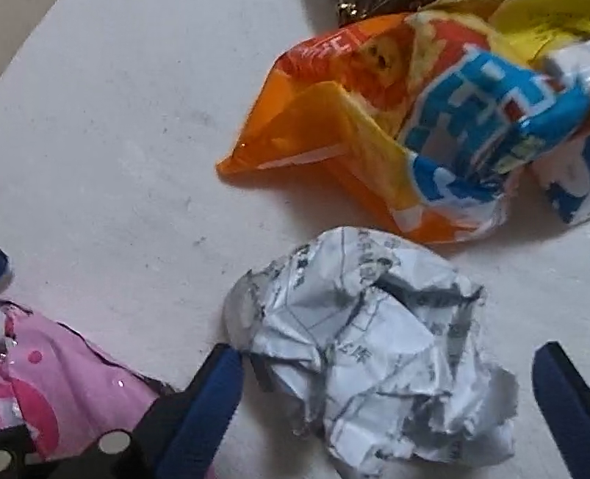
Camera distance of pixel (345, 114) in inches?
5.2 in

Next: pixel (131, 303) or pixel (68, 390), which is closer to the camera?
pixel (68, 390)

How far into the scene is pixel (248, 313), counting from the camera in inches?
4.5 in

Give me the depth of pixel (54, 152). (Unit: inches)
8.7 in

